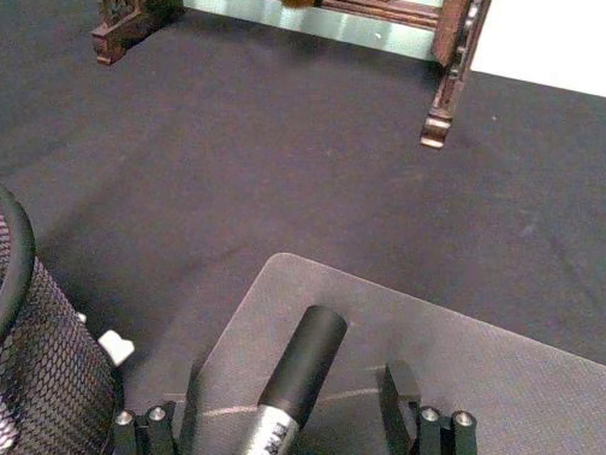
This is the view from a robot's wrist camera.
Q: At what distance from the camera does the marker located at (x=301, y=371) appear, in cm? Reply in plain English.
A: The camera sees the marker located at (x=301, y=371) at a depth of 17.8 centimeters.
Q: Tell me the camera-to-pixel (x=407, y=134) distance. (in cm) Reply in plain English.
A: In this image, the depth of pixel (x=407, y=134) is roughly 29.9 centimeters.
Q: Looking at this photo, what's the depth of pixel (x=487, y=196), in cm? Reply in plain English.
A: In camera coordinates, pixel (x=487, y=196) has a depth of 26.4 centimeters.
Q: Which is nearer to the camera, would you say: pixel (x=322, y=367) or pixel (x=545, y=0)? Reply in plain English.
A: When pixel (x=322, y=367) and pixel (x=545, y=0) are compared by distance to the camera, the closer is pixel (x=322, y=367).
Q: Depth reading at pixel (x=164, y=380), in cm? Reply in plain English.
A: The distance from the camera to pixel (x=164, y=380) is 18.9 centimeters.
